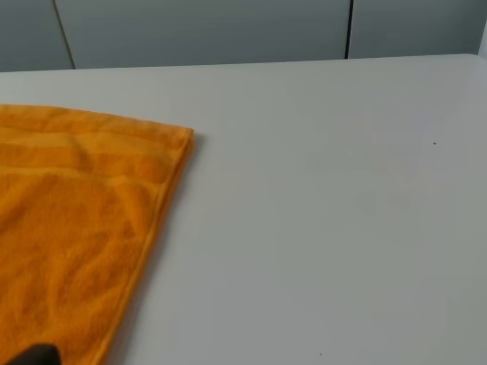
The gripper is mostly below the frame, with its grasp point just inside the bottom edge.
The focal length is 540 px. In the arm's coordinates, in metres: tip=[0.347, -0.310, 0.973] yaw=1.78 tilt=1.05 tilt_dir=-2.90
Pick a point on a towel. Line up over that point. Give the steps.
Towel: at (50, 254)
Where the gripper would land: below the picture
Error right in the picture ≈ -0.188 m
Error up in the picture ≈ 0.209 m
Picture right, in the arm's axes = (cos(yaw), sin(yaw)) = (cos(1.78), sin(1.78)) = (-0.208, 0.978)
Picture up, in the arm's axes = (-sin(yaw), cos(yaw)) = (-0.978, -0.208)
Move = error right * picture right + error up * picture up = -0.188 * (-0.208, 0.978) + 0.209 * (-0.978, -0.208) = (-0.165, -0.227) m
New position = tip + move = (0.347, -0.310) + (-0.165, -0.227) = (0.182, -0.537) m
Length of the move = sqrt((-0.165)^2 + (-0.227)^2) = 0.281 m
Lined up to begin with (within 0.02 m)? 0.281 >= 0.02, so no
